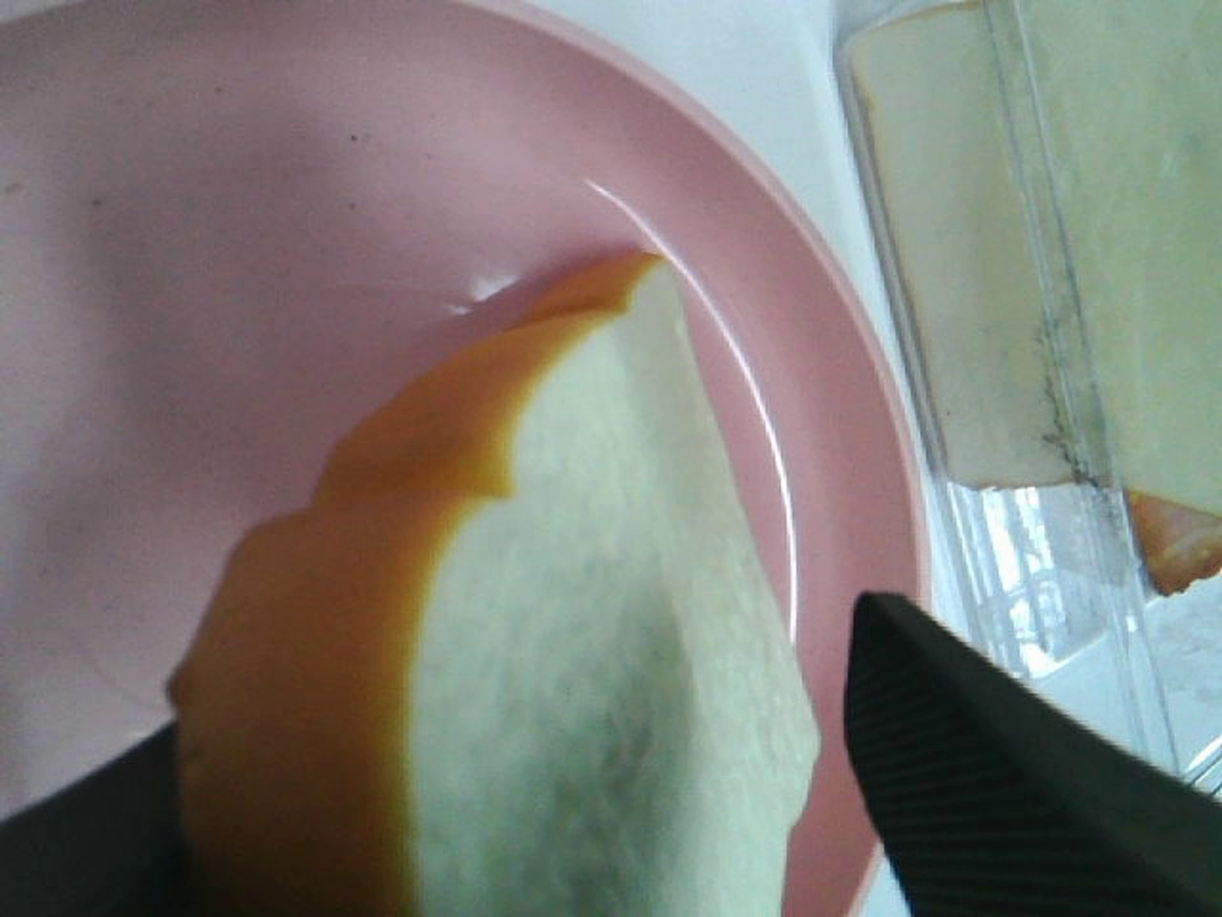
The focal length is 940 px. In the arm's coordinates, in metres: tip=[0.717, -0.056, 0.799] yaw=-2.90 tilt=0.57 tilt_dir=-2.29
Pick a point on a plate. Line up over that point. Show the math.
Plate: pixel (270, 205)
Where the gripper would land: (449, 573)
Offset right in the picture ~ -0.031 m
Offset up in the picture ~ 0.063 m
Picture right, in the arm's axes = (cos(yaw), sin(yaw)) = (cos(-2.90), sin(-2.90)) = (-0.971, -0.239)
Picture up, in the arm's axes = (-sin(yaw), cos(yaw)) = (0.239, -0.971)
Move = offset right * picture right + offset up * picture up = -0.031 * (-0.971, -0.239) + 0.063 * (0.239, -0.971) = (0.045, -0.054) m
New position = tip + move = (0.717, -0.056) + (0.045, -0.054) = (0.762, -0.110) m
Length of the move = sqrt(0.045**2 + (-0.054)**2) = 0.070 m
Lined up before moving (within 0.02 m)? 0.070 >= 0.02, so no
